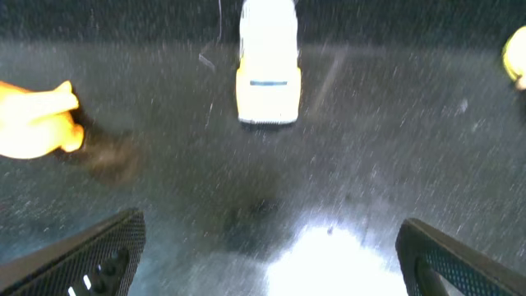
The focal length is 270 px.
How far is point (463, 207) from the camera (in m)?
0.249
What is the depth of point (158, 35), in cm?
29.9
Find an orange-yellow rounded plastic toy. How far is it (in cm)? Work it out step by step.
Pixel: (39, 128)
Endpoints: (41, 92), (41, 155)
Size in the image = 155 − 92 = 63 px
True size ≈ 5.5 cm
Distance = focal length × true size / size in the image = 270 × 5.5 / 63 = 23.6 cm
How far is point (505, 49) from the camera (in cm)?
28.6
